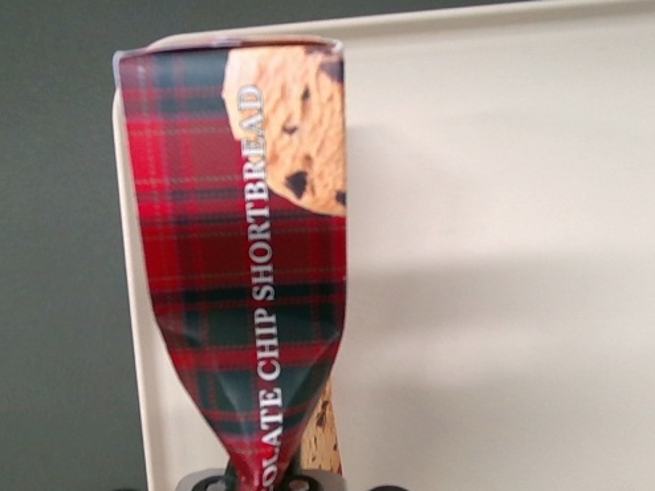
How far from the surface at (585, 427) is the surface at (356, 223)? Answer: The direct distance between the surface at (356, 223) and the surface at (585, 427) works out to 16 cm.
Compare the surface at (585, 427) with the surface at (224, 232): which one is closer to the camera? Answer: Of the two, the surface at (585, 427) and the surface at (224, 232), the one nearest the camera is the surface at (224, 232).
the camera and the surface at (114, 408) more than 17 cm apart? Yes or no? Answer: Yes.
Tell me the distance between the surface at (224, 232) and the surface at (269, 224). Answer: The 3D distance between the surface at (224, 232) and the surface at (269, 224) comes to 1 cm.
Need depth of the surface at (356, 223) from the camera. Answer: The z-distance from the camera to the surface at (356, 223) is 26 cm.
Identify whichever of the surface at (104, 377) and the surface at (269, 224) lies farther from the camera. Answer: Out of the surface at (104, 377) and the surface at (269, 224), the one further from the camera is the surface at (104, 377).
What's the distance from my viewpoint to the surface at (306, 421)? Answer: From the viewpoint of this photo, the surface at (306, 421) is 11 cm away.
